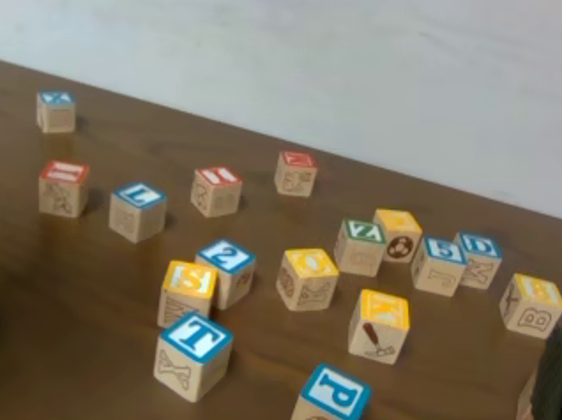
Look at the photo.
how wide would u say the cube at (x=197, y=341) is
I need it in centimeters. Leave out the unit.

4.2

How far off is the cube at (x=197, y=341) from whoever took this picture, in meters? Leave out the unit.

0.302

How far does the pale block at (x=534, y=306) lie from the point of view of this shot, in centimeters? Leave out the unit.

40.3

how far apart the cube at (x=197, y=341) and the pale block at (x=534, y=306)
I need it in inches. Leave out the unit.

9.9

